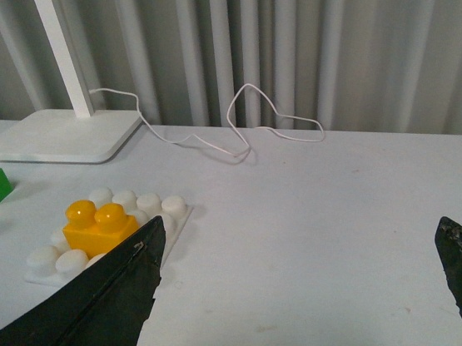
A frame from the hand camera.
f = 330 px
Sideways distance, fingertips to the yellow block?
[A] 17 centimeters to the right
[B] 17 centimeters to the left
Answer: [B]
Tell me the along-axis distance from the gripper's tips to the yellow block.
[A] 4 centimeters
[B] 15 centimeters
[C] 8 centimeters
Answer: [B]
